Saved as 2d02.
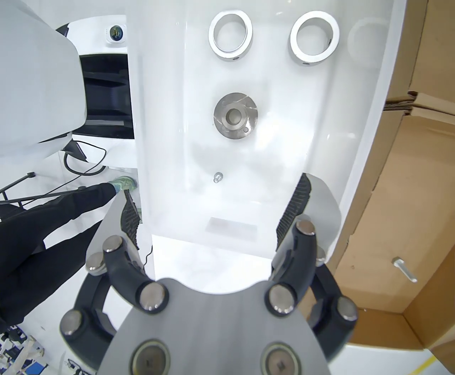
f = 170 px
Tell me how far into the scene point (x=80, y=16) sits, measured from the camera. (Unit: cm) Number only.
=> 80.2
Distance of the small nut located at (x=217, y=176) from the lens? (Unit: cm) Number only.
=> 26.0
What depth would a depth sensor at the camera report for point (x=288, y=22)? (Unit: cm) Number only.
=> 17.5
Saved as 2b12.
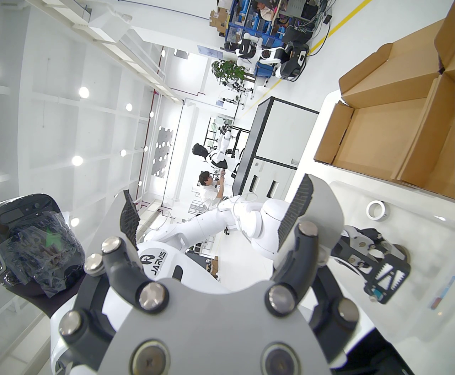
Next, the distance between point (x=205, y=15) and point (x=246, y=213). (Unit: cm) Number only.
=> 455.2
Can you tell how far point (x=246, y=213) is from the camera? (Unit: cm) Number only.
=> 36.3
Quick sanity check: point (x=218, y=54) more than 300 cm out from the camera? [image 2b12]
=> yes
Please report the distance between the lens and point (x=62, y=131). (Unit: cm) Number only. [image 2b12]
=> 304.3
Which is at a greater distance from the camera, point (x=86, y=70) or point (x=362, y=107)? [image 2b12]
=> point (x=86, y=70)
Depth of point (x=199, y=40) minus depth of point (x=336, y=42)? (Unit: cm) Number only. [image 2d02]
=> 3.8
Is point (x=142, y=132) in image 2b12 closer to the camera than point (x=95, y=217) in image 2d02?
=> no
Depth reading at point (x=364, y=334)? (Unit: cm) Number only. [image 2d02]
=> 23.9
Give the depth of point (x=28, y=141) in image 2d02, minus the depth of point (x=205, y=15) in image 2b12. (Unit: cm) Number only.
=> -304.3
